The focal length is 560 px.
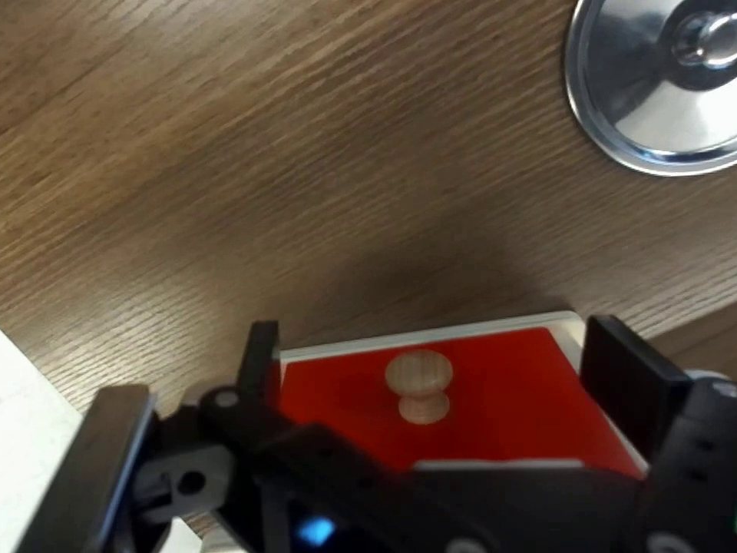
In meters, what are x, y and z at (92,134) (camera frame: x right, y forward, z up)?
(-0.108, 0.217, 0.056)

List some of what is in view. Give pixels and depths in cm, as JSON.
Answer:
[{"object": "knob", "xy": [418, 373], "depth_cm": 19.6}]

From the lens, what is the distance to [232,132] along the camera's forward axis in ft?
0.71

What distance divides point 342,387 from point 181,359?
86 millimetres

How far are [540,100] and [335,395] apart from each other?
0.440ft

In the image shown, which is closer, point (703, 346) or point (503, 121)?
point (503, 121)

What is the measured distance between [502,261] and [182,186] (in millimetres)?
135

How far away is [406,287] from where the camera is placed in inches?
9.54

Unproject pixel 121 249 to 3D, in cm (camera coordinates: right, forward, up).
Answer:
(-10.6, 23.8, 1.2)

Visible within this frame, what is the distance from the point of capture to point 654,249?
0.23 metres

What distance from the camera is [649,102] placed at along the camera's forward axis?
20.2cm

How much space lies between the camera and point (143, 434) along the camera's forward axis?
0.10 metres

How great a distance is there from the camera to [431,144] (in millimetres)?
216

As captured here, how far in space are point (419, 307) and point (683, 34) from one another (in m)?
0.14

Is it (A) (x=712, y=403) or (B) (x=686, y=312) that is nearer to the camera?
(A) (x=712, y=403)

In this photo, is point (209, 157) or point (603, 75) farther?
point (209, 157)

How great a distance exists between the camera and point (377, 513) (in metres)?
0.08

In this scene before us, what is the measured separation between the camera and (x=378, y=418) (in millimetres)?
202
